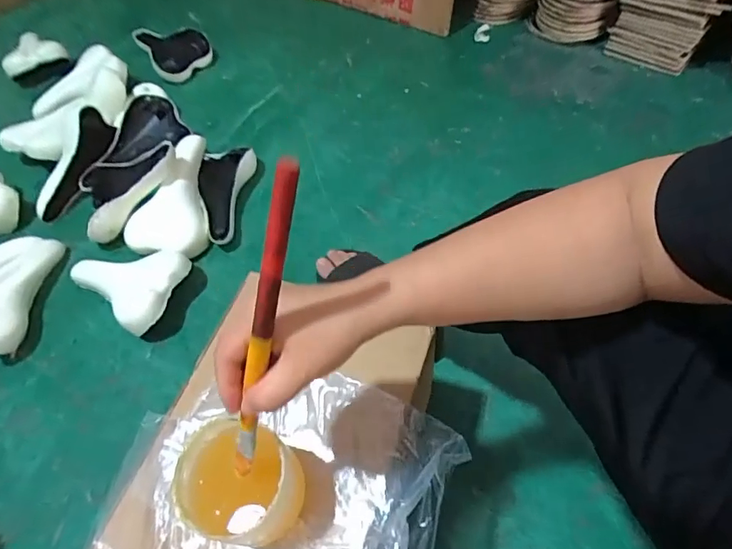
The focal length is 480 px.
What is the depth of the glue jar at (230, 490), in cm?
42.0
